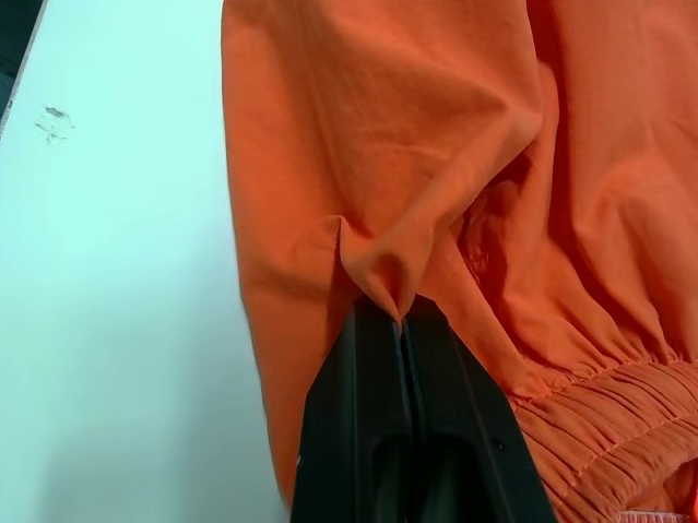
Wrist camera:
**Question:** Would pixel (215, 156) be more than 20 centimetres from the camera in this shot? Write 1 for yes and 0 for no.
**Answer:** 0

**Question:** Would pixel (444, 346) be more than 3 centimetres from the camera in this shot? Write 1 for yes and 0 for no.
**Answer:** 1

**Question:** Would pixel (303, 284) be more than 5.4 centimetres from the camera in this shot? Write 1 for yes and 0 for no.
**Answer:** 1

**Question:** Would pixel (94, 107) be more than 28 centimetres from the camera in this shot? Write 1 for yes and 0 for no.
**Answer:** 0

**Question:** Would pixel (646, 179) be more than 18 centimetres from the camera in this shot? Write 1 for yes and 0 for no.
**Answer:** 0

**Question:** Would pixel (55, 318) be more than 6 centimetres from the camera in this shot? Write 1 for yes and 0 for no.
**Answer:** 1

